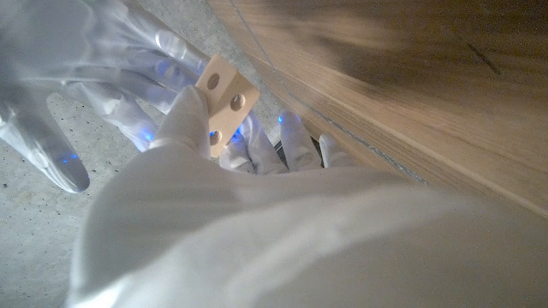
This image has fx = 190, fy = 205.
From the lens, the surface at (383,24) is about 13 centimetres away.
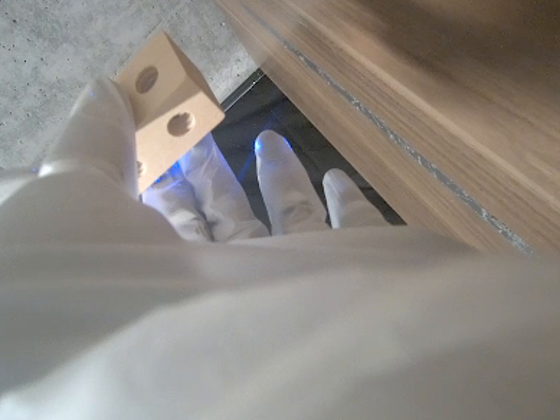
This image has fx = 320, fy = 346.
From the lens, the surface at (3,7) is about 49 centimetres away.
